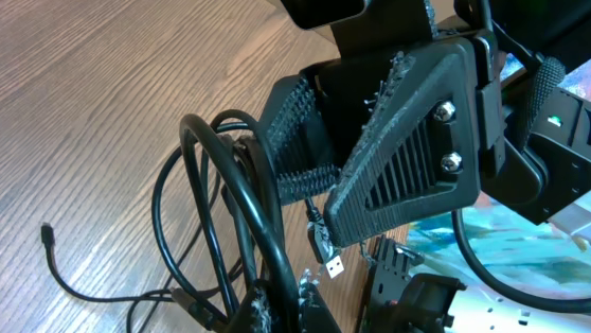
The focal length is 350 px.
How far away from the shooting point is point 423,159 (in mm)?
127

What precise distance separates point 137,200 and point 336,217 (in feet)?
1.388

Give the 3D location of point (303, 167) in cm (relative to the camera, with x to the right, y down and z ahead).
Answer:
(0.4, 0.0, 17.0)

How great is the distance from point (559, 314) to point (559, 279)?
46.62 inches

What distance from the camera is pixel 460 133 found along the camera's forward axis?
0.126 m

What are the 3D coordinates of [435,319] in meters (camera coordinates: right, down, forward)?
(0.149, 0.162, 0.360)

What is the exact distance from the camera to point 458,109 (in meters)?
0.124

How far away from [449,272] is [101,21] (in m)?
1.446

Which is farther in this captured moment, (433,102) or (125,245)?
(125,245)

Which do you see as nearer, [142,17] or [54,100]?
[54,100]

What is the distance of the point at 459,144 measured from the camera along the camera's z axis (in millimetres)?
127

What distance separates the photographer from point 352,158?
0.370 ft

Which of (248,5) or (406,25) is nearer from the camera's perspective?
(406,25)

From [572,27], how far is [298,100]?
13.9 cm

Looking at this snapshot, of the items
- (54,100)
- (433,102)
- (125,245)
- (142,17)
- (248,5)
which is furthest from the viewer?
(248,5)

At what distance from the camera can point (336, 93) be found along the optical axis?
0.567 feet

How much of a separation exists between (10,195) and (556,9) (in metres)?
0.535

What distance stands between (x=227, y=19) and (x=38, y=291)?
561mm

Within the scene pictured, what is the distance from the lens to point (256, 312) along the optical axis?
0.234 feet

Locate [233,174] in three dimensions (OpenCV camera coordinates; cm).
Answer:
(-1.6, 0.2, 8.9)

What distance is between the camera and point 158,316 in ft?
1.334

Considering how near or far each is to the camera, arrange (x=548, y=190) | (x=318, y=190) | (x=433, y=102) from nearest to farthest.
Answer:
(x=433, y=102) < (x=318, y=190) < (x=548, y=190)

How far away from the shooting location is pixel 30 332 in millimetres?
351
